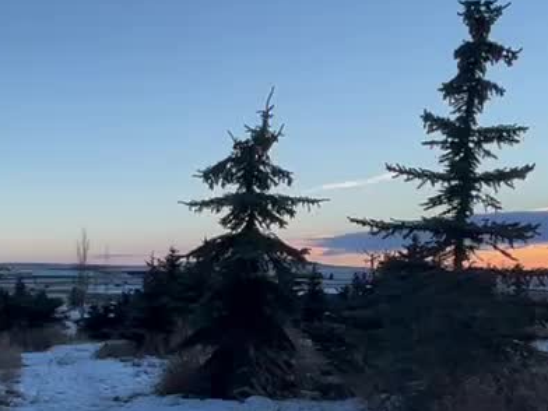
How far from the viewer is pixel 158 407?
1389 cm

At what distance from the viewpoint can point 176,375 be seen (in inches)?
614

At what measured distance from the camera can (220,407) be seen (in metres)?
13.5

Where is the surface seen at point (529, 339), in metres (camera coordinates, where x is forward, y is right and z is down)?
(11.17, 3.88, 2.03)

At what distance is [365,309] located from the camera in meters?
12.8

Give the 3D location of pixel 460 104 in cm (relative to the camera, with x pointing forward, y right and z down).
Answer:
(1279, 314, -163)

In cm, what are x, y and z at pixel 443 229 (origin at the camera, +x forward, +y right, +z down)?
(1235, 280, 43)

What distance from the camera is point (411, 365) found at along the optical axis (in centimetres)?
1083

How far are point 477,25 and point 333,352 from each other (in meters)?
6.44

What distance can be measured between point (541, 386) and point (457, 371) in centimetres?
121

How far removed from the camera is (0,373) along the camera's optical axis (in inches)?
773

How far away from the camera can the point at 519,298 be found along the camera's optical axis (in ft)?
37.1

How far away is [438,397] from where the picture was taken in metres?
10.5

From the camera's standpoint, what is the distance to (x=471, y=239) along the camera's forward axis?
40.4 ft
